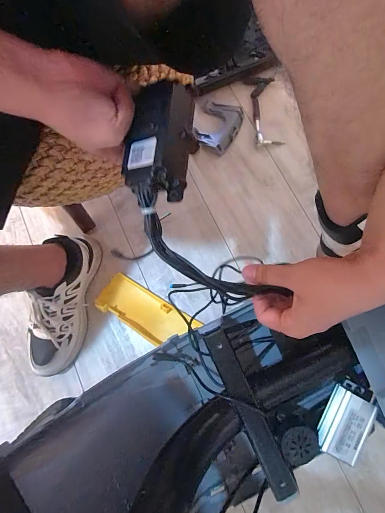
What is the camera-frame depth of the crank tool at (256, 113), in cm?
76.3
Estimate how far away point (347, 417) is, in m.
0.390
